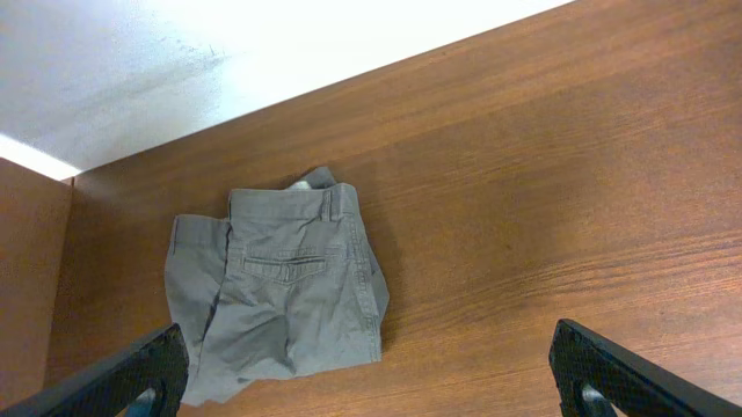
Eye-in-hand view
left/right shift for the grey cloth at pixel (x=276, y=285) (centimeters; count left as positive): +12
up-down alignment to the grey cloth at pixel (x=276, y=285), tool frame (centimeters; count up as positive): -23
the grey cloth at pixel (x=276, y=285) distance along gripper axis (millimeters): 323
